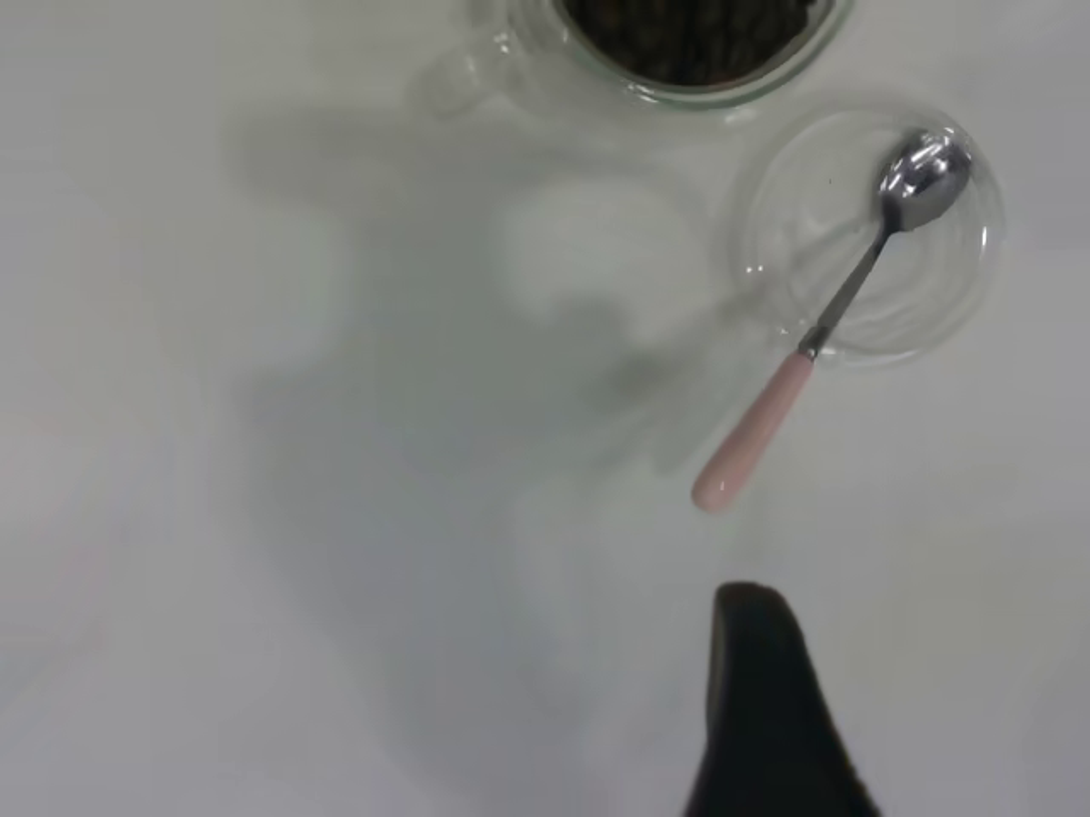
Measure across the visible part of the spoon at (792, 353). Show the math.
Real size ≈ 14.6 cm
Endpoints: (693, 487), (955, 137)
Apparent size = √((955 − 693)² + (487 − 137)²) = 437 px
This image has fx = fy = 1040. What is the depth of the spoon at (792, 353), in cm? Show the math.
Distance from the camera = focal length × real size / apparent size = 1040 × 14.6 / 437 = 34.7 cm
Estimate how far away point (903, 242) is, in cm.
35.7
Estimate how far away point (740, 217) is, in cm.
35.1
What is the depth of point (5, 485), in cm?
35.0
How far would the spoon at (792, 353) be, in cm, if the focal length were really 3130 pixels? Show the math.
Distance from the camera = focal length × real size / apparent size = 3130 × 14.6 / 437 = 104.6 cm
